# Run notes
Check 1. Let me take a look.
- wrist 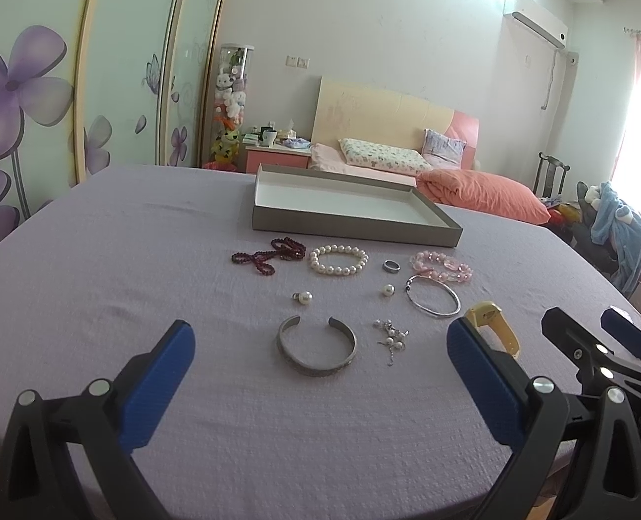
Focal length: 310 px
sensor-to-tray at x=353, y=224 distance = 41.5 centimeters
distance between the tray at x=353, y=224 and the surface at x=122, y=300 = 30.3 centimeters
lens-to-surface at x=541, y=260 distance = 50.8 centimeters
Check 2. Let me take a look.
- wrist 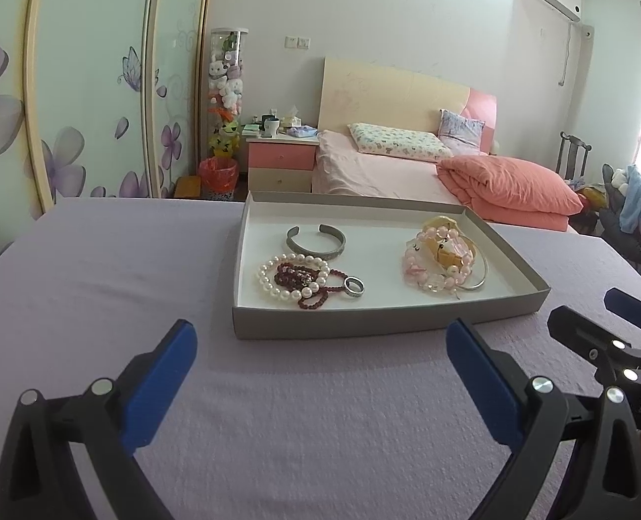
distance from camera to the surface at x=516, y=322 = 27.4 centimeters
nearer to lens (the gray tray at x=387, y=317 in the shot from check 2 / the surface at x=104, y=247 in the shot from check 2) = the gray tray at x=387, y=317 in the shot from check 2
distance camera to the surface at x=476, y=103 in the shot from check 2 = 200.3 centimeters
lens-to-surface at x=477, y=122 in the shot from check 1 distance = 231.4 centimeters
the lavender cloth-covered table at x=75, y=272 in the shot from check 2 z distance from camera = 25.1 centimeters
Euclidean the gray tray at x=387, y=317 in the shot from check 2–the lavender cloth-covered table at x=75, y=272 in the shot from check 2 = 31.9 centimeters
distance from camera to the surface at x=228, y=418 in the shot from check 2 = 17.2 centimeters
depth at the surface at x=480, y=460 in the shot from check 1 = 16.8 centimeters
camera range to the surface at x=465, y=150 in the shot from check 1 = 239.8 centimeters
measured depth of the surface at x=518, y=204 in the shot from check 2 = 114.1 centimeters
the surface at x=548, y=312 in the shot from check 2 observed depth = 28.9 centimeters
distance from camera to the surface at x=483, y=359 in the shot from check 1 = 8.2 centimeters
